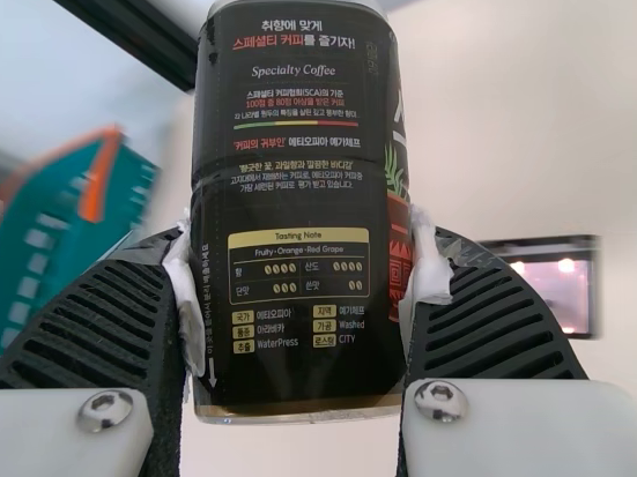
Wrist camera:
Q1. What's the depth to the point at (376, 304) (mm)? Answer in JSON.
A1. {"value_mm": 99}

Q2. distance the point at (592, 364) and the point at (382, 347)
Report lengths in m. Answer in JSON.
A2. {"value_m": 0.150}

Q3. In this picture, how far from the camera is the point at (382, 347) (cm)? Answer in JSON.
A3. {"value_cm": 9.8}

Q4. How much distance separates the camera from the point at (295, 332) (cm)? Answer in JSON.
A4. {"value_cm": 9.5}

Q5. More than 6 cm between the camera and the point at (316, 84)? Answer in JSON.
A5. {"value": true}

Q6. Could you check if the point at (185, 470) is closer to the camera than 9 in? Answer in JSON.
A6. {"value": false}

